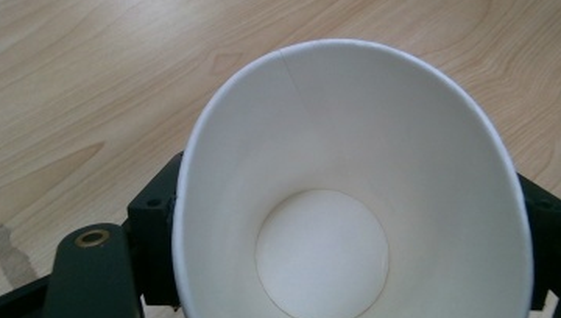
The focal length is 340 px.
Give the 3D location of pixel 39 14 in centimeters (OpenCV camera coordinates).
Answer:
(-12.8, -7.7, 18.5)

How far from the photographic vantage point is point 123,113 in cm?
16.7

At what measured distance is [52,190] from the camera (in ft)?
0.488

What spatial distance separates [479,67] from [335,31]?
0.089 metres

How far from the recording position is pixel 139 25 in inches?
7.41

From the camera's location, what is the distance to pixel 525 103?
19.0cm

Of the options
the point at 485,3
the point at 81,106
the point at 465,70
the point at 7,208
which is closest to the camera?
the point at 7,208

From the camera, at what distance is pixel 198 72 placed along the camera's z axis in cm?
17.9

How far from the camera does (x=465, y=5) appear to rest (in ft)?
0.714

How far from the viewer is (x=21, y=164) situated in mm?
152

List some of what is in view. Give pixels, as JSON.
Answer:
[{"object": "paper cup", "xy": [354, 209]}]

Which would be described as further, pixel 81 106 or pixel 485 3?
pixel 485 3

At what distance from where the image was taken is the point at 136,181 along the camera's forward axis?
0.503ft

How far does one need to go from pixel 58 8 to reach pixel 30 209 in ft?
0.369

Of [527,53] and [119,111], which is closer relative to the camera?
[119,111]

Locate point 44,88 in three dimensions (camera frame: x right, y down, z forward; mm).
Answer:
(-114, -34, 168)

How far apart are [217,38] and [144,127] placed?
0.213 feet

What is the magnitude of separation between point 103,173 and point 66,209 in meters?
0.020
